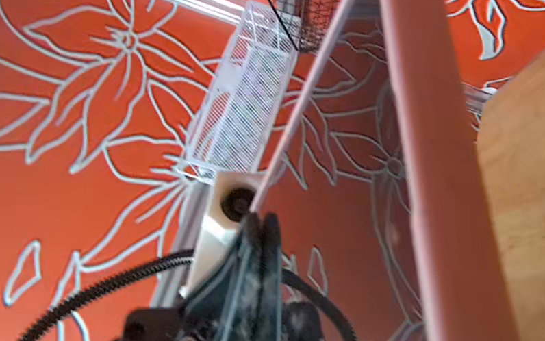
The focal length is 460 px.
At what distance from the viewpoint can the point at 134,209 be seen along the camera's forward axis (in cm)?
80.7

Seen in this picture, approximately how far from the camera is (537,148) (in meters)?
0.529

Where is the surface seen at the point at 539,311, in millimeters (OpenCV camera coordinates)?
(273, 137, 440)

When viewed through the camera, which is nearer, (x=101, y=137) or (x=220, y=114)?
(x=220, y=114)

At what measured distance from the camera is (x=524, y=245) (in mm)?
505

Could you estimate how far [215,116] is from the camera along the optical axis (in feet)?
2.349

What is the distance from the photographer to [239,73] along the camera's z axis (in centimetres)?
70.4

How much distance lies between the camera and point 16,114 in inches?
33.09

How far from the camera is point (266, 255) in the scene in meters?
0.145

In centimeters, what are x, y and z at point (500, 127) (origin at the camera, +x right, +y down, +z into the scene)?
(36.2, -6.2, 67.2)

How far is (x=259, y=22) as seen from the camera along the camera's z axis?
0.756 metres

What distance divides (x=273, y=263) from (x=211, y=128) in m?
0.614

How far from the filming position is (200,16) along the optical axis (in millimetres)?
872

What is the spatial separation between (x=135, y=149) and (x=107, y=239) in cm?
13.7

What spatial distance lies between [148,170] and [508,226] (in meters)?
0.566

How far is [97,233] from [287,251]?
0.706 meters

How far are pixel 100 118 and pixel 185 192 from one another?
182mm

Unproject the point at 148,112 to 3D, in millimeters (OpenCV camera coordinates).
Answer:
(-198, -96, 838)

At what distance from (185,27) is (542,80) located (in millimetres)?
616
